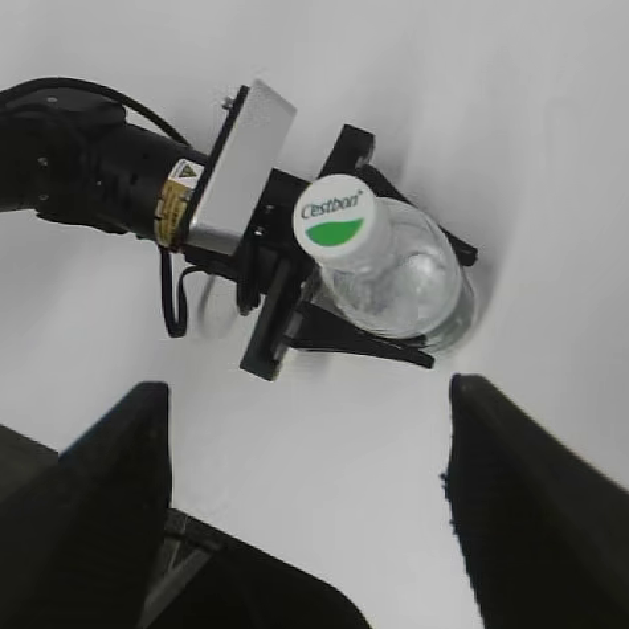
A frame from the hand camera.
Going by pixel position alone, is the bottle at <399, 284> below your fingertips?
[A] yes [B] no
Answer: [B]
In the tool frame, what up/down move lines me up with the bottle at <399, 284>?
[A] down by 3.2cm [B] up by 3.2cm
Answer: [A]
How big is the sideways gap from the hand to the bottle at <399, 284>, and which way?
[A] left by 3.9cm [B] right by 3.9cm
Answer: [B]
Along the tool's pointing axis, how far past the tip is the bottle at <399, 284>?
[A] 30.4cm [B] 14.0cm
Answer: [B]
